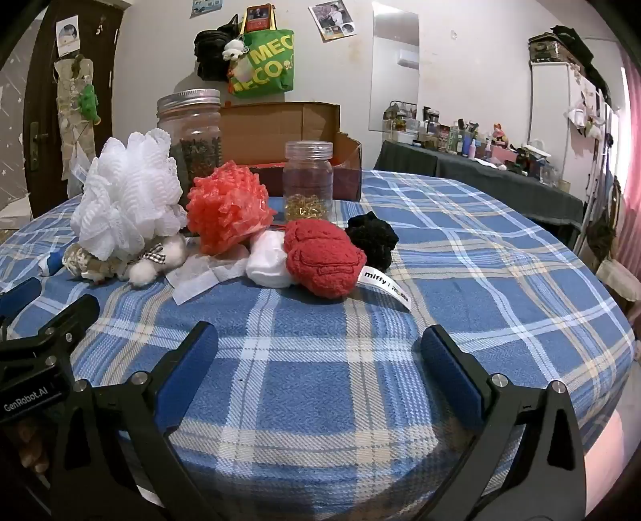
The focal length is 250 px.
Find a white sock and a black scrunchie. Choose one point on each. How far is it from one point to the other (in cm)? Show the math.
White sock: pixel (265, 265), depth ≈ 14.2 cm
Black scrunchie: pixel (370, 234), depth ≈ 15.5 cm
Difference across the image ≈ 6.7 cm
Depth difference = 15.5 - 14.2 = 1.3 cm
Total distance = sqrt(difference across the image^2 + depth difference^2) = sqrt(6.7^2 + 1.3^2) = 6.8 cm
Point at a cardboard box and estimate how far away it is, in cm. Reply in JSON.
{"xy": [257, 131], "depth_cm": 47.4}
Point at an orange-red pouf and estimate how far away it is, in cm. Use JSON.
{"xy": [228, 209], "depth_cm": 12.7}
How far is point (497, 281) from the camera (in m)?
0.15
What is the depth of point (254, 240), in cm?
16.1
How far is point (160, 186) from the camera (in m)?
0.13
